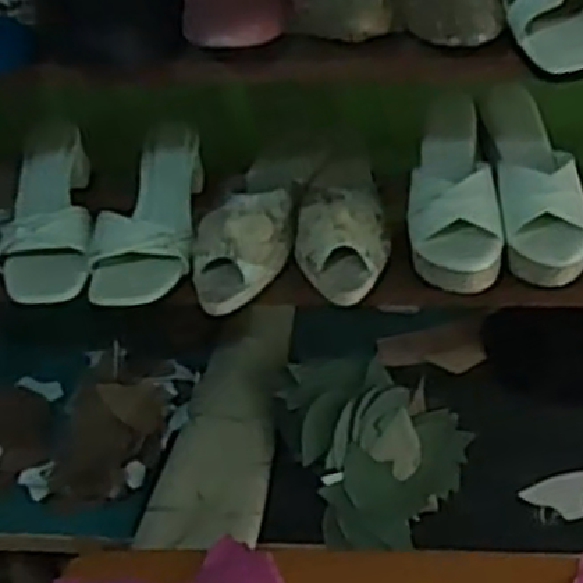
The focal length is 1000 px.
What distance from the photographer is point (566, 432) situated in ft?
3.524

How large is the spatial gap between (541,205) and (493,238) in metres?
0.055

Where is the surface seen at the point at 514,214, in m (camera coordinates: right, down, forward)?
(0.201, -0.067, 0.915)

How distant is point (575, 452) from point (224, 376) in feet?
1.278

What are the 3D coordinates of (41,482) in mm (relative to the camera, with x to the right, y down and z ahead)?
(-277, 211, 1103)

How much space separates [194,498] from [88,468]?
0.127 m

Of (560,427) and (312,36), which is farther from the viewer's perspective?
(560,427)

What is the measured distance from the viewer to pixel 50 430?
1.134 meters

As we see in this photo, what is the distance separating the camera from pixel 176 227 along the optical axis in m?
0.968

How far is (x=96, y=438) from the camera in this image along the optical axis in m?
1.090

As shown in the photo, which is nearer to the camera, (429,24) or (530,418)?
(429,24)

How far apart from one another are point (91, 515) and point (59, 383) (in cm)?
20.4

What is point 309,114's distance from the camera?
1225mm

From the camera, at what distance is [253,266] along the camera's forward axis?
923 mm

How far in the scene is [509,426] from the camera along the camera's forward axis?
3.565ft

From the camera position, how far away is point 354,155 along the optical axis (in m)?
1.176

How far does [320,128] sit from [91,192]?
28.4 centimetres

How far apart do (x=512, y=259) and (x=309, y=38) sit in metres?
0.271

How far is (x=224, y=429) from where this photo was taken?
1.069m

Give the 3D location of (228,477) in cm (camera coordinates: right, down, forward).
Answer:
(-6.6, 19.5, 103.8)
